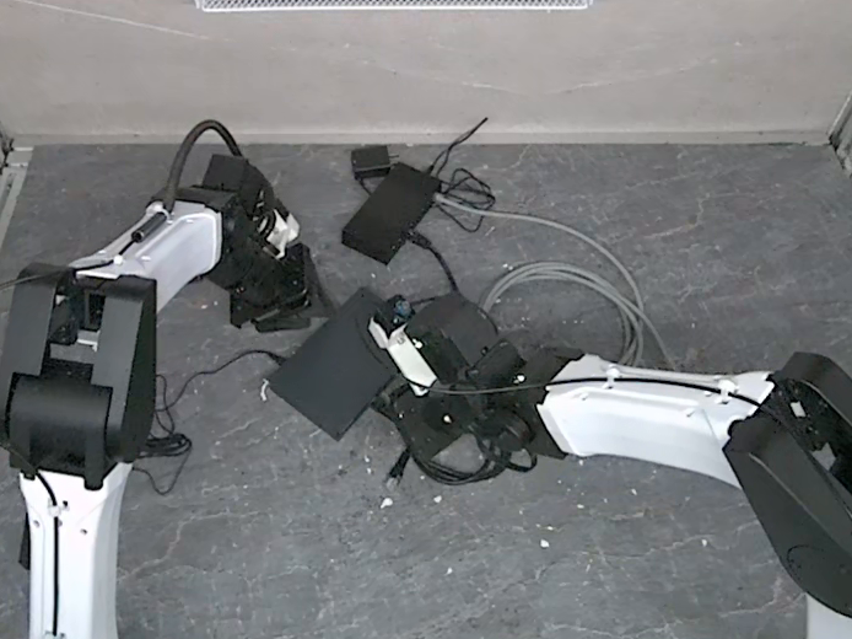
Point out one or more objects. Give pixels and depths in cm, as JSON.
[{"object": "long black ethernet cable", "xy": [413, 234], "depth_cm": 112.3}, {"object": "black power adapter with cable", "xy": [370, 162], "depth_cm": 120.0}]
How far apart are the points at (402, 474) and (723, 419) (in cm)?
44.9
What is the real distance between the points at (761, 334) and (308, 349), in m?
0.528
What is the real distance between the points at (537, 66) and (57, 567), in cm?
83.9
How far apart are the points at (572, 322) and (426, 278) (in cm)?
18.1
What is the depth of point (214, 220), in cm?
77.7
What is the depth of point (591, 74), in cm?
119.4
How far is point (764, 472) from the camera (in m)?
0.496
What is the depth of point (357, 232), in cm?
111.2
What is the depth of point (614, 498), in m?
0.911
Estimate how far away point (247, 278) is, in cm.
90.5
